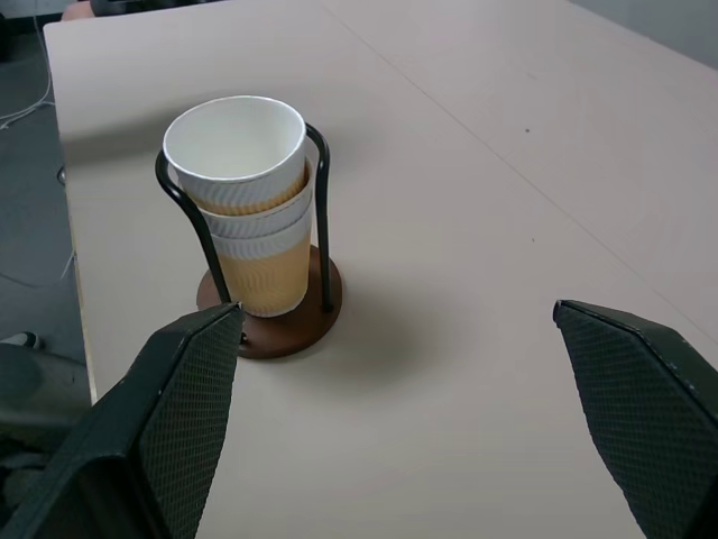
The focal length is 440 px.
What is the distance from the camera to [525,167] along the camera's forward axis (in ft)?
1.43

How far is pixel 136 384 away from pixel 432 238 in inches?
12.69

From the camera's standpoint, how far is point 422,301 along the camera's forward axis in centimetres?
32.7

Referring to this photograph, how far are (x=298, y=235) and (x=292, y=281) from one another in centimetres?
3.8

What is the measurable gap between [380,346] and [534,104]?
0.38 meters

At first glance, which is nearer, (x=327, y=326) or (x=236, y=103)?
(x=236, y=103)

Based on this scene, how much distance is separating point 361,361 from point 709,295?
27.9 centimetres

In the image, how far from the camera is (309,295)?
31.9 centimetres

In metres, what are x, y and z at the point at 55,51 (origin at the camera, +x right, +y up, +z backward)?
(-0.389, 0.286, -0.575)

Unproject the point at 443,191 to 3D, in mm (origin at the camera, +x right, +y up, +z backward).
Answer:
(84, 72, -409)

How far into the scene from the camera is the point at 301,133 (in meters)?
0.22

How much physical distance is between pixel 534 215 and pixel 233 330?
355 millimetres

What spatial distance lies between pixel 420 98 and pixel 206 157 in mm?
347

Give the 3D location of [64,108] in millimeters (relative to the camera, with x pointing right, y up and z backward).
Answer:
(-321, 180, -490)

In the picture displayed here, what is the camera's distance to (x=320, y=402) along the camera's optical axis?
0.911ft

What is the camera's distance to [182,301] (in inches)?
12.63

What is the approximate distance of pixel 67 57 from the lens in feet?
1.85

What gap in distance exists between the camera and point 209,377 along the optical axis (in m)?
0.08

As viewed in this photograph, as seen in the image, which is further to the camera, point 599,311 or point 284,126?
point 284,126

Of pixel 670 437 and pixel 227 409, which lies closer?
pixel 670 437

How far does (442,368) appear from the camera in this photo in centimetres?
29.4

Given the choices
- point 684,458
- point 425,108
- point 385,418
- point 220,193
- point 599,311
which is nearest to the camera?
point 684,458

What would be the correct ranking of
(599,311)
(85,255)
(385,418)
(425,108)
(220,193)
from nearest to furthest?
(599,311) < (220,193) < (385,418) < (85,255) < (425,108)
